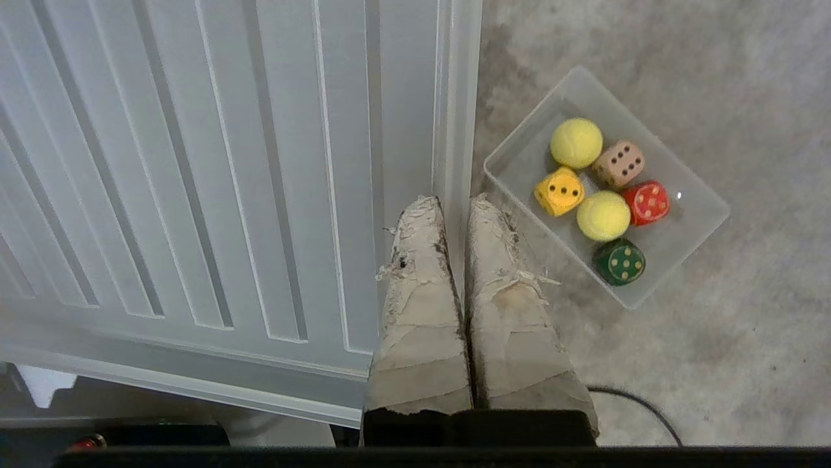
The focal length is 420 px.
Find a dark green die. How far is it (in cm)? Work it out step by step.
Location: (618, 262)
Opposite edges: (595, 272), (643, 253)
Apparent span = sqrt((643 - 595)^2 + (272 - 253)^2) = 52 px
Real span: about 6.2 cm
Distance from the camera = focal length * real span / apparent span = 420 * 6.2 / 52 = 50.1 cm
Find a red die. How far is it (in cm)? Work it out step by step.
Location: (646, 202)
Opposite edges: (640, 183), (654, 221)
Apparent span = sqrt((654 - 640)^2 + (221 - 183)^2) = 40 px
Real span: about 5.1 cm
Distance from the camera = focal length * real span / apparent span = 420 * 5.1 / 40 = 53.5 cm
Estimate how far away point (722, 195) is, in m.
0.571
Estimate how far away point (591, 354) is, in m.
0.587
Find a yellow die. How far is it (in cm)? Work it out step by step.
Location: (558, 190)
Opposite edges: (548, 176), (571, 209)
Apparent span = sqrt((571 - 548)^2 + (209 - 176)^2) = 40 px
Real span: about 5.2 cm
Distance from the camera = focal length * real span / apparent span = 420 * 5.2 / 40 = 54.6 cm
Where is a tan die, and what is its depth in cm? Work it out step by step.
Location: (619, 162)
Opposite edges: (607, 149), (633, 179)
Apparent span = sqrt((633 - 607)^2 + (179 - 149)^2) = 40 px
Real span: about 4.9 cm
Distance from the camera = focal length * real span / apparent span = 420 * 4.9 / 40 = 51.5 cm
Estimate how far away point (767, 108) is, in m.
0.563
